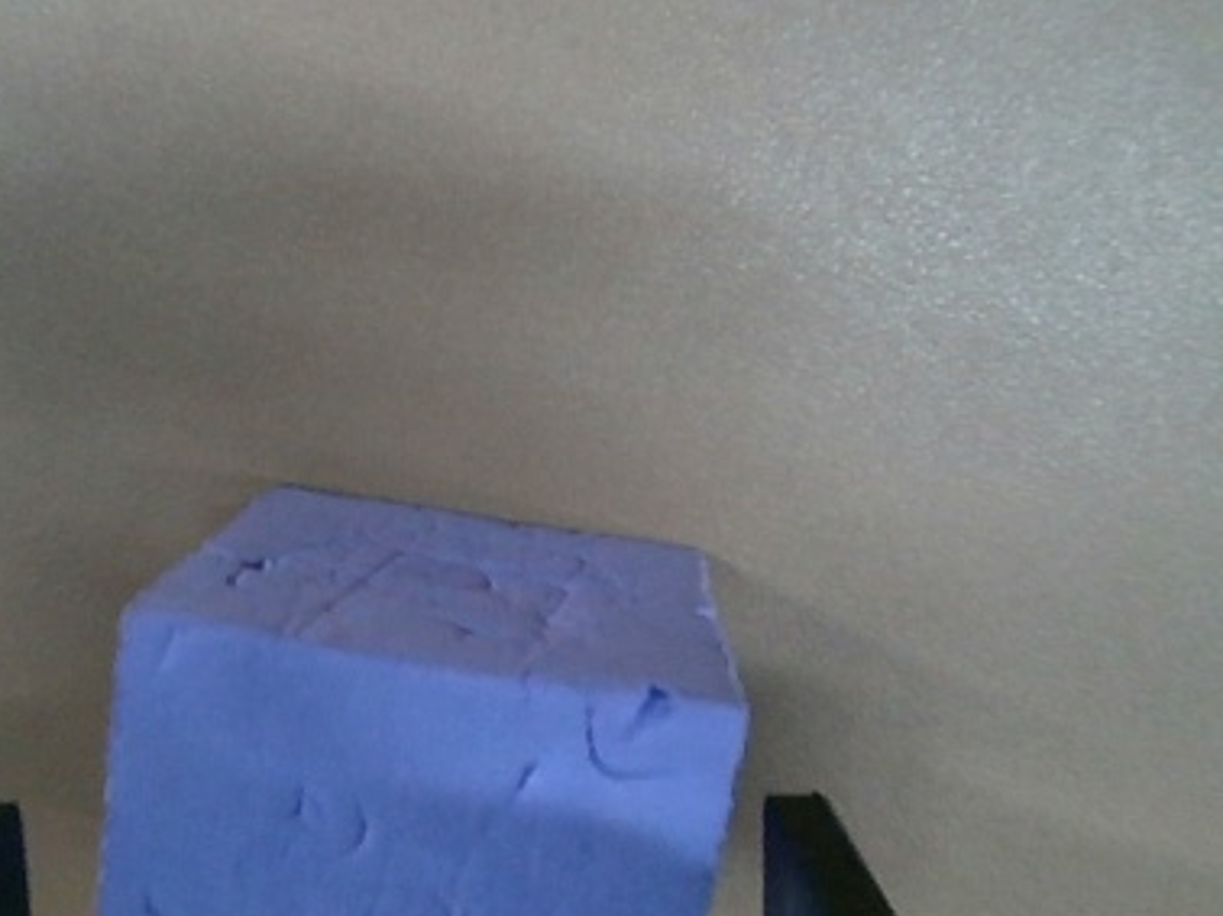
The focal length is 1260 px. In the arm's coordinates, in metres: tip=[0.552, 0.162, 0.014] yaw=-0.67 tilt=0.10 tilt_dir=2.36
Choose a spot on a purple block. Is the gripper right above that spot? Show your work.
Purple block: pixel (409, 843)
Spot straight below the gripper: (398, 814)
Gap right in the image ≈ 0.007 m
Gap up in the image ≈ 0.015 m, after correcting for the viewing angle (in raw pixels, the point is below the landing spot)
Image right, in the arm's axes = (cos(yaw), sin(yaw)) = (cos(-0.67), sin(-0.67)) = (0.784, -0.621)
Image up, in the arm's axes = (-sin(yaw), cos(yaw)) = (0.621, 0.784)
Move = gap right * image right + gap up * image up = 0.007 * (0.784, -0.621) + 0.015 * (0.621, 0.784) = (0.015, 0.007) m
New position = tip + move = (0.552, 0.162) + (0.015, 0.007) = (0.567, 0.169) m
Length of the move = sqrt(0.015^2 + 0.007^2) = 0.017 m
Lined up (within 0.02 m)? 0.017 < 0.02, so yes
